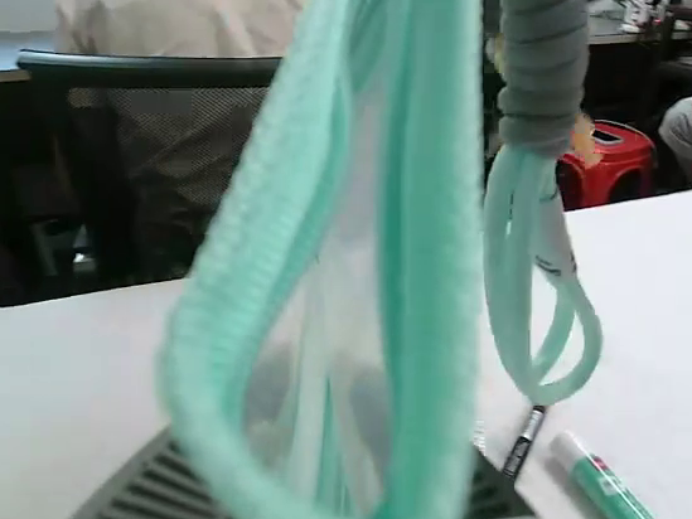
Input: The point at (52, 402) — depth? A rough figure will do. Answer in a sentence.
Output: In camera coordinates, the point at (52, 402) has a depth of 406 mm.
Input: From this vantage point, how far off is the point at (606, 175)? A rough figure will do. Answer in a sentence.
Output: The distance between the camera and the point at (606, 175) comes out to 1391 mm.
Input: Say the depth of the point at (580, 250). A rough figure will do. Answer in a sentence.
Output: In this image, the depth of the point at (580, 250) is roughly 568 mm.
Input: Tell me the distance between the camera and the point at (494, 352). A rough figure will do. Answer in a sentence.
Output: From where the picture was taken, the point at (494, 352) is about 442 mm away.
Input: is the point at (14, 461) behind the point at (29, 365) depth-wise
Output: No
